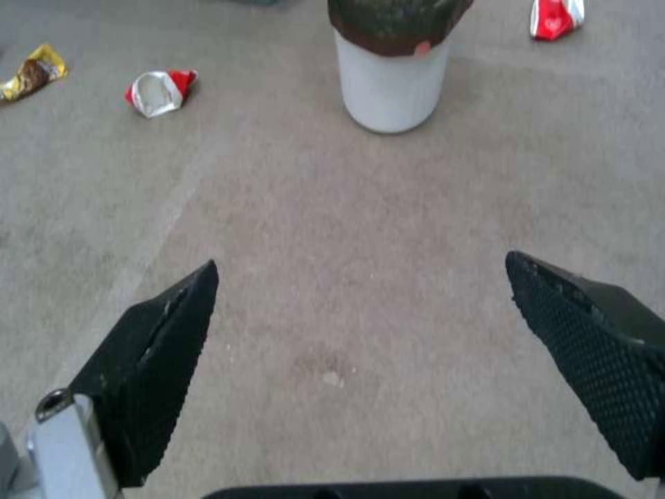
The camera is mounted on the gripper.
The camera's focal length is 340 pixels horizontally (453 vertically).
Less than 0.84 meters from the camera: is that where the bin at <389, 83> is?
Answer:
Yep
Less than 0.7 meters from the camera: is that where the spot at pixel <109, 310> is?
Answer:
Yep
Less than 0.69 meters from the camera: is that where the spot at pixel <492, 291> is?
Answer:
Yep
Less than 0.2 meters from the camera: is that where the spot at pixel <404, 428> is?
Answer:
Nope
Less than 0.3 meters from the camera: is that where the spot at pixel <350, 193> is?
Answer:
Nope
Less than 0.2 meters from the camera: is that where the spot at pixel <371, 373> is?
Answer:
Nope
